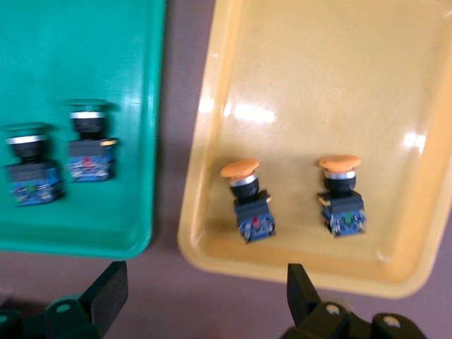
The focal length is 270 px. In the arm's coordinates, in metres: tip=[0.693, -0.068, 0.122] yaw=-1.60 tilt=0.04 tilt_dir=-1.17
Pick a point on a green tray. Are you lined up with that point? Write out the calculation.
Green tray: at (73, 49)
Going straight down, the gripper lands at: (212, 214)
Error right in the image ≈ -0.134 m
Error up in the image ≈ 0.169 m
Image right, in the arm's axes = (cos(yaw), sin(yaw)) = (cos(-1.60), sin(-1.60)) = (-0.029, -1.000)
Image up, in the arm's axes = (-sin(yaw), cos(yaw)) = (1.000, -0.029)
Move = error right * image right + error up * image up = -0.134 * (-0.029, -1.000) + 0.169 * (1.000, -0.029) = (0.173, 0.129) m
Goal = tip + move = (0.693, -0.068) + (0.173, 0.129) = (0.866, 0.061) m
Length of the move = sqrt(0.173^2 + 0.129^2) = 0.216 m
Lined up (within 0.02 m)? 0.216 >= 0.02, so no
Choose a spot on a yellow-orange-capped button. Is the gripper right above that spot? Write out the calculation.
Yellow-orange-capped button: at (239, 169)
Going straight down, the gripper lands at: (212, 214)
Error right in the image ≈ 0.027 m
Error up in the image ≈ 0.050 m
Image right, in the arm's axes = (cos(yaw), sin(yaw)) = (cos(-1.60), sin(-1.60)) = (-0.029, -1.000)
Image up, in the arm's axes = (-sin(yaw), cos(yaw)) = (1.000, -0.029)
Move = error right * image right + error up * image up = 0.027 * (-0.029, -1.000) + 0.050 * (1.000, -0.029) = (0.049, -0.028) m
Goal = tip + move = (0.693, -0.068) + (0.049, -0.028) = (0.742, -0.096) m
Length of the move = sqrt(0.049^2 + (-0.028)^2) = 0.056 m
Lined up (within 0.02 m)? 0.056 >= 0.02, so no
